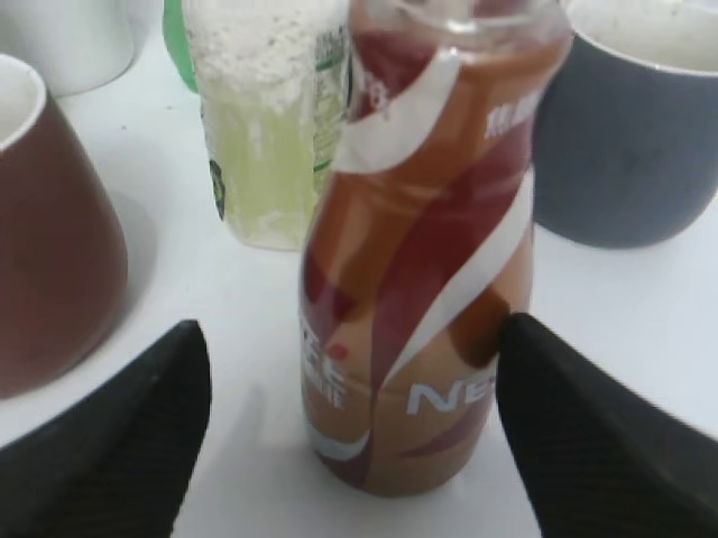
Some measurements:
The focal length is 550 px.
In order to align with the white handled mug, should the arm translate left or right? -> left
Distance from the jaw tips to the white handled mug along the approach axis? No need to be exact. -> 24 centimeters
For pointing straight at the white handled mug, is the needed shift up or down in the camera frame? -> up
